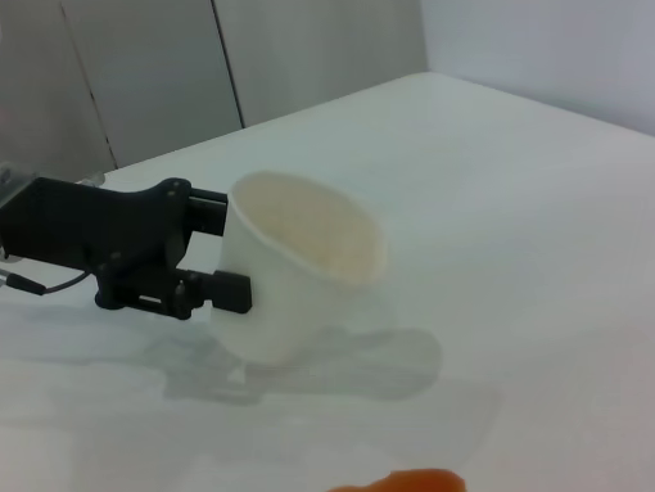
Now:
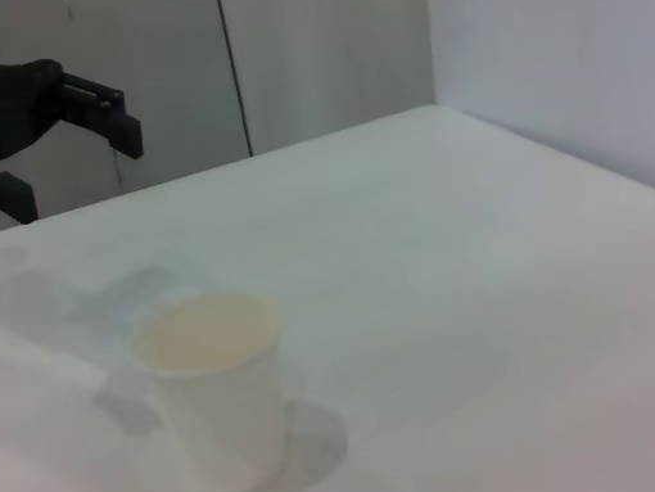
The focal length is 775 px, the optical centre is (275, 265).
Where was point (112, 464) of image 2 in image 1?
[119, 403]
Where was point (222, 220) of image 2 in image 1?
[220, 184]
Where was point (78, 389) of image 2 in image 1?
[84, 340]
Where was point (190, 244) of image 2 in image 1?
hidden
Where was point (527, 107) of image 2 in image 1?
[518, 65]
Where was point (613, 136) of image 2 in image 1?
[603, 87]
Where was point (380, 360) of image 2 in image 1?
[379, 300]
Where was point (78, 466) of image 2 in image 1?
[87, 407]
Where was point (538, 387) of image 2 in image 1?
[535, 315]
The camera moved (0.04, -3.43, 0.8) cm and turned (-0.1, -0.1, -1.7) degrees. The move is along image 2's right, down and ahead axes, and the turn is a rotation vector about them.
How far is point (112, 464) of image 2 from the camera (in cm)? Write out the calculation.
In image 1: (119, 403)
Lens distortion: small
With the camera's turn undone = (119, 403) rotated by (0.1, 0.1, 1.7) degrees = (116, 397)
Shift in y = 397 - 464 = -67 px
Pixels from centre = 397 - 265 = 132 px
Depth = (focal length × move down - pixels from centre × move ahead) / shift = (775 × (-3.43) - 132 × 0.8) / (-67) = (-2658.25 - 105.6) / (-67) = -2763.85 / (-67) = 41.3 cm
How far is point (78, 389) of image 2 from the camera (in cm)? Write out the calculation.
In image 1: (84, 340)
Lens distortion: small
With the camera's turn undone = (84, 340) rotated by (0.1, 0.1, 1.7) degrees = (83, 333)
Shift in y = 333 - 389 = -56 px
Pixels from centre = 333 - 265 = 68 px
Depth = (focal length × move down - pixels from centre × move ahead) / shift = (775 × (-3.43) - 68 × 0.8) / (-56) = (-2658.25 - 54.4) / (-56) = -2712.65 / (-56) = 48.4 cm
